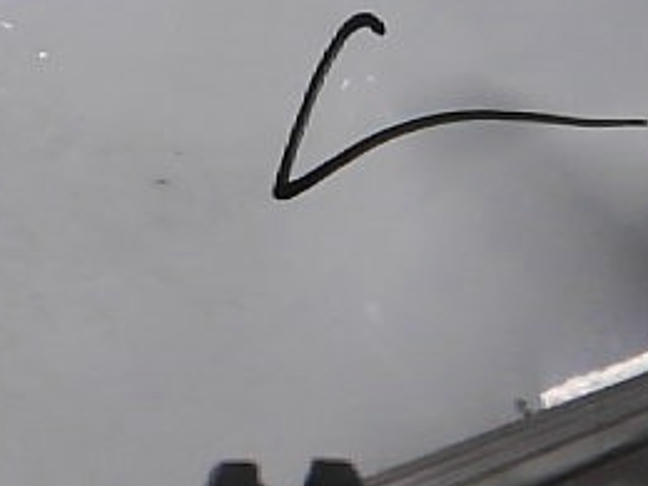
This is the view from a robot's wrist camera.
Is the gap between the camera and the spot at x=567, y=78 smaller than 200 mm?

no

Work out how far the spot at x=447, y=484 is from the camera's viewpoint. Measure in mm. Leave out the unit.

340

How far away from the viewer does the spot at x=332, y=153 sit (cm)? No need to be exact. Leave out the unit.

35

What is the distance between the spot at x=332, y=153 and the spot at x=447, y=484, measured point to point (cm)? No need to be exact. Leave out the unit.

10

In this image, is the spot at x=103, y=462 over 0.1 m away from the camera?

yes

